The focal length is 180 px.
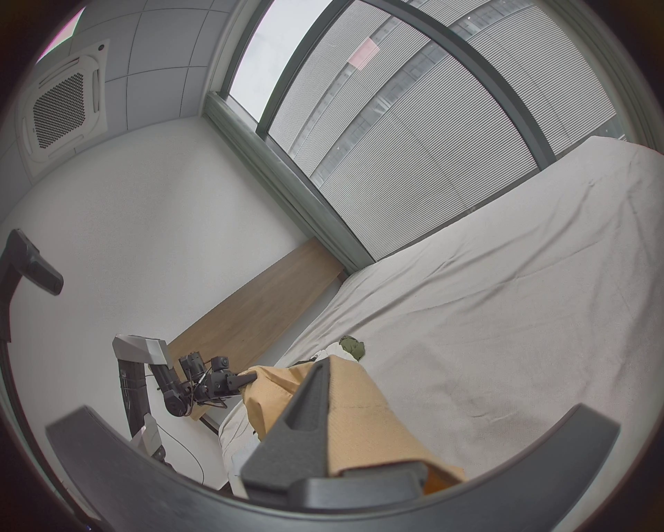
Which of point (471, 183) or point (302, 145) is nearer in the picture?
point (471, 183)

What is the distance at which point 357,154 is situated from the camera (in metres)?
1.148

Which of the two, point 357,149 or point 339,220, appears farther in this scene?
point 339,220

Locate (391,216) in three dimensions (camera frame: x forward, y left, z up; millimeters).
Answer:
(1243, -435, 362)

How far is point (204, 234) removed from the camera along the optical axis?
1088 mm

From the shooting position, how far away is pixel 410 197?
1098 mm

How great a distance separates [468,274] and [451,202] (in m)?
0.735

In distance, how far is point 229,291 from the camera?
1.060 m

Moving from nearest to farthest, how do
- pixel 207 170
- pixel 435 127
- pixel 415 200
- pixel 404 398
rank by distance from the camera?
pixel 404 398 < pixel 435 127 < pixel 415 200 < pixel 207 170

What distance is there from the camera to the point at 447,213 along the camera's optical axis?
3.300 ft

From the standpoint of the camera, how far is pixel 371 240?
1.429 metres

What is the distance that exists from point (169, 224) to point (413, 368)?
1537 millimetres

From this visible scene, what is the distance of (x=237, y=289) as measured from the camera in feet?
3.404

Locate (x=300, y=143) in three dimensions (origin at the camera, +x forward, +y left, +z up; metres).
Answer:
(1.333, 0.266, 1.048)

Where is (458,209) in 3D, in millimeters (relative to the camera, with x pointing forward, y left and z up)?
(949, -796, 361)

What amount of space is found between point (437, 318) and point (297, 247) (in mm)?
1271

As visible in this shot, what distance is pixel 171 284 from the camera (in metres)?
0.860

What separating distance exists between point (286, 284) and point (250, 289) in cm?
25.4

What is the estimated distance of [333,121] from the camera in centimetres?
109.4

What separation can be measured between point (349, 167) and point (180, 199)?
1.313m

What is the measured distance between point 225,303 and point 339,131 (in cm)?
140.0

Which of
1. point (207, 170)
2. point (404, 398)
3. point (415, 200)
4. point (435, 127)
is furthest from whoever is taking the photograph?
point (207, 170)

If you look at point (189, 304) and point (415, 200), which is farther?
point (415, 200)
